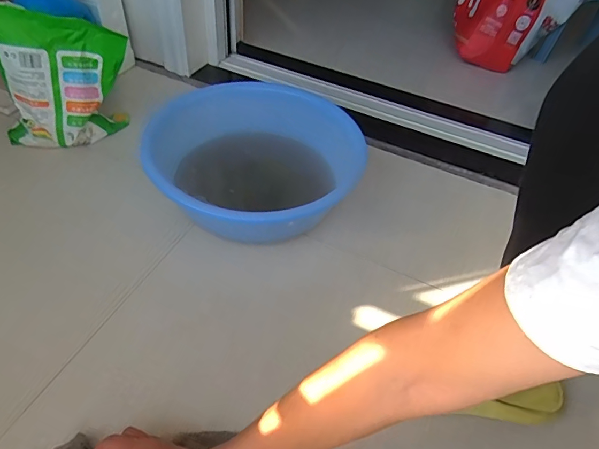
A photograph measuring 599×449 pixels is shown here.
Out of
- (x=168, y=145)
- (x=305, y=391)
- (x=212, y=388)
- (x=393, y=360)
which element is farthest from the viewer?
(x=168, y=145)

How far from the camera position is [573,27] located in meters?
1.227

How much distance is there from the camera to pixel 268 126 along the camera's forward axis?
0.816 metres

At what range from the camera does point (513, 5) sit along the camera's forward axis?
1140 millimetres

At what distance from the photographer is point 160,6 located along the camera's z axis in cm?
98.0

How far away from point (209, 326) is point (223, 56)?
2.649 ft

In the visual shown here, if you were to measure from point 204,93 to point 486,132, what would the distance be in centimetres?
66.8

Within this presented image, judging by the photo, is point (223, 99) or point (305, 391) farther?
point (223, 99)

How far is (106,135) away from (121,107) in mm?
301

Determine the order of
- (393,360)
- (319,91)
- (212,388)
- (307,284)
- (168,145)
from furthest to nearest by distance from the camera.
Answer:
(319,91) > (168,145) > (307,284) > (212,388) > (393,360)

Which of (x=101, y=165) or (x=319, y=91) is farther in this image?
(x=319, y=91)

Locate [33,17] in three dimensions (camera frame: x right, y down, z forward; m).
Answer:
(-0.455, -0.354, 0.713)

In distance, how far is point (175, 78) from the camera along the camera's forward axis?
1076 mm

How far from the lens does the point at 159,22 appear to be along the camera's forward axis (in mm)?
1011

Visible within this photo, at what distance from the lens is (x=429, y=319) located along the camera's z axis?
0.289 meters

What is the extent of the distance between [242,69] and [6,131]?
0.570m

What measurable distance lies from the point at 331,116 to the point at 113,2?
0.603 meters

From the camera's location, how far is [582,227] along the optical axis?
0.209 metres

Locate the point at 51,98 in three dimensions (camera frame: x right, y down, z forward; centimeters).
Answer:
(-46.2, -23.6, 77.6)

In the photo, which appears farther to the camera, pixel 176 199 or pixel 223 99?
pixel 223 99

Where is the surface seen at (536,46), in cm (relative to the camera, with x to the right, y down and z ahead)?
(73.4, -55.2, 129.0)

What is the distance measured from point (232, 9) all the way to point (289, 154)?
55.4 centimetres

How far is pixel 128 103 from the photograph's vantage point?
113.6 cm
